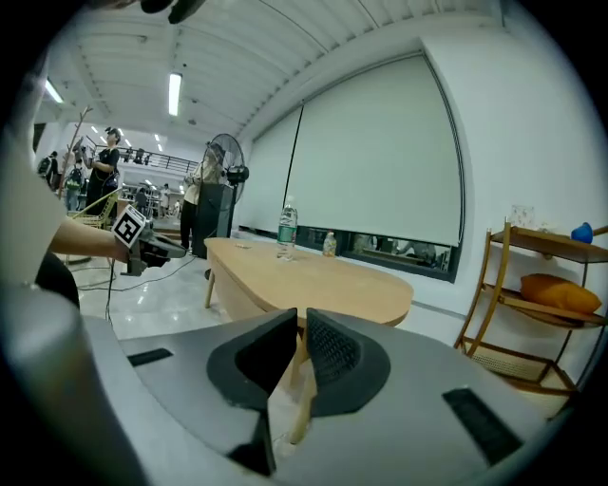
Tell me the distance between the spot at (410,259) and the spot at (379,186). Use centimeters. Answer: About 60.4 centimeters apart.
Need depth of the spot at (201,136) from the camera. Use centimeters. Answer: 286.3 centimeters, roughly.
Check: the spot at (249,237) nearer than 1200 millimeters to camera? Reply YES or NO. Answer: NO
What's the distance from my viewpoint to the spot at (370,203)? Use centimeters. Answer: That's 103.1 centimeters.
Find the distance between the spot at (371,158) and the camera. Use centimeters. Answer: About 101.8 centimeters from the camera.
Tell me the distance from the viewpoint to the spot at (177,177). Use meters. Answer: The camera is 5.787 meters from the spot at (177,177).
